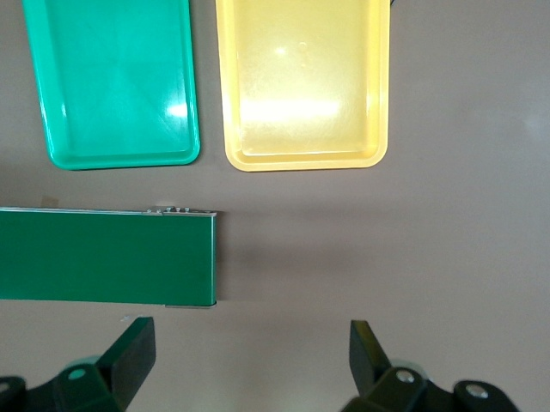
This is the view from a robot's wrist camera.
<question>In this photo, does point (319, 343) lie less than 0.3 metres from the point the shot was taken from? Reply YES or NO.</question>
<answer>NO</answer>
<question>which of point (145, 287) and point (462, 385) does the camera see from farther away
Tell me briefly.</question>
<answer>My answer is point (145, 287).</answer>
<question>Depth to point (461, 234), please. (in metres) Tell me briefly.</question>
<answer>About 0.591 metres from the camera.</answer>
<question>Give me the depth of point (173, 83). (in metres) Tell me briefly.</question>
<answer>That's 0.546 metres.</answer>
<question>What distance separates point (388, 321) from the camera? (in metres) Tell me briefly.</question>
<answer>I'd say 0.620 metres.</answer>
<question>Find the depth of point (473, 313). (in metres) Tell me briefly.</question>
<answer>It's about 0.618 metres away.</answer>
